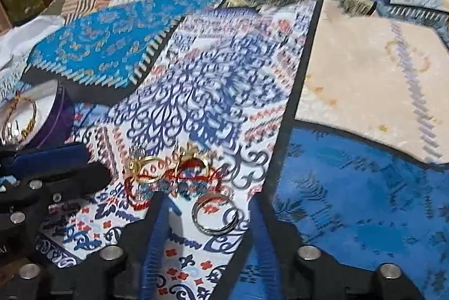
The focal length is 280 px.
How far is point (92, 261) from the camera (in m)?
0.071
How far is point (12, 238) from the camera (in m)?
0.082
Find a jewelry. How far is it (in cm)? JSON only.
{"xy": [208, 197], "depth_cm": 13.5}
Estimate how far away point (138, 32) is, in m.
0.326
